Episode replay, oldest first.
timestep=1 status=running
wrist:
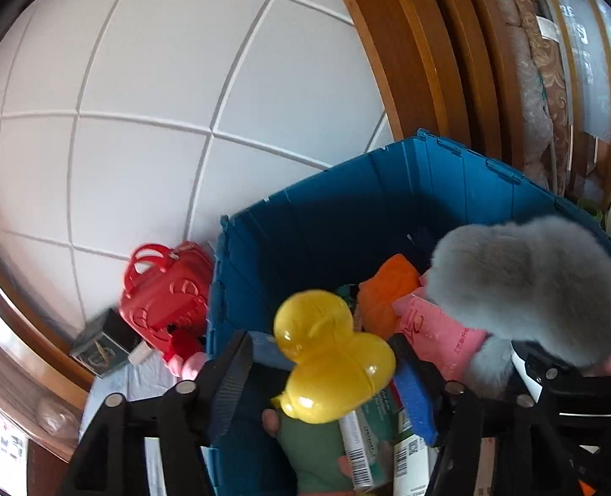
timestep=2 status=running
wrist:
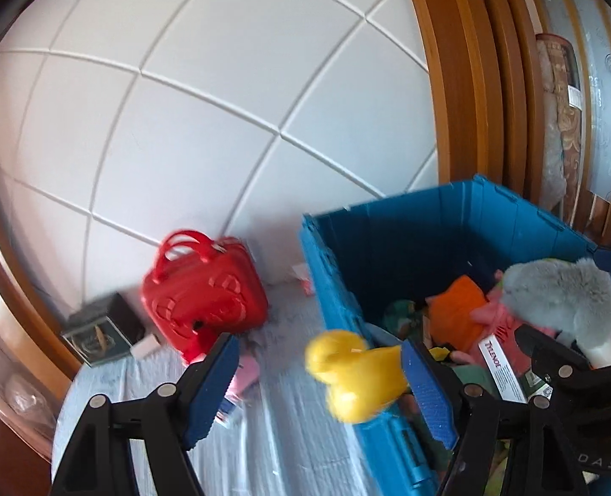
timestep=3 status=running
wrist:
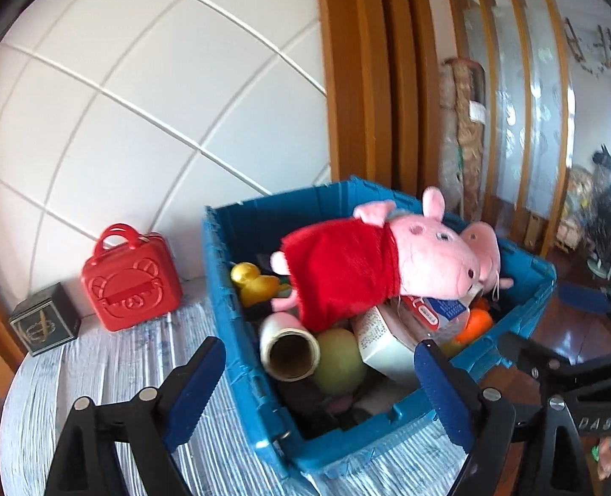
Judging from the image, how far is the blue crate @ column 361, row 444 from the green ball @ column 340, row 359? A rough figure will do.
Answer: 9 centimeters
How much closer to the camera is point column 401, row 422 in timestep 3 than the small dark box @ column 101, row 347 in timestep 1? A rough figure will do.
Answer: 50 centimeters
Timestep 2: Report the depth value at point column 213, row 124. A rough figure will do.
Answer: 56 centimeters
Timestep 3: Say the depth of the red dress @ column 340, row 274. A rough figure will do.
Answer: 22 centimeters
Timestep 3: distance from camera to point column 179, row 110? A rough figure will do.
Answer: 64 centimeters
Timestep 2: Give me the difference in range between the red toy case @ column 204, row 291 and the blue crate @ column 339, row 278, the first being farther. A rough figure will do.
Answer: 26 centimeters
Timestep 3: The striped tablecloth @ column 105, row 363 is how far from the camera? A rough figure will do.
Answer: 51 centimeters
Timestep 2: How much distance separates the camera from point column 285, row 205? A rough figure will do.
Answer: 70 centimeters
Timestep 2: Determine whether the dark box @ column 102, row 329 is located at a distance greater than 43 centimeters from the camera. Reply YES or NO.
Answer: YES
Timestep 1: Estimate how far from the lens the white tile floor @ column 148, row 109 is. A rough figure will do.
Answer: 49 centimeters
